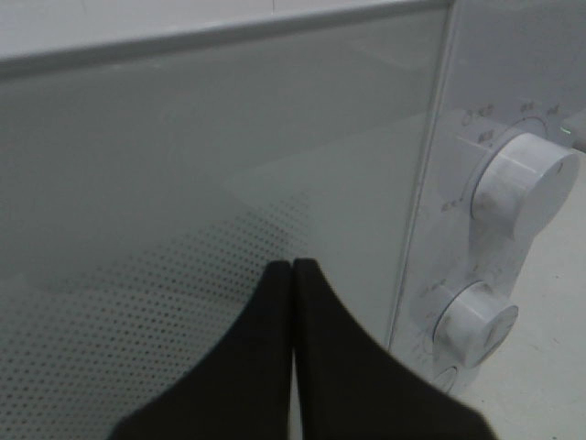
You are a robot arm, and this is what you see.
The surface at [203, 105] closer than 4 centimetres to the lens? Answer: nope
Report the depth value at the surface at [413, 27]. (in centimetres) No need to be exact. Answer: 12
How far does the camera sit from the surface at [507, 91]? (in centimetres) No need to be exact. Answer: 17
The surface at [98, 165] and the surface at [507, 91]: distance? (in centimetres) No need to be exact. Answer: 14
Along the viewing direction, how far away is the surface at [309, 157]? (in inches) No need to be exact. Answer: 5
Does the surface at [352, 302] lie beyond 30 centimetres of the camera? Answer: nope
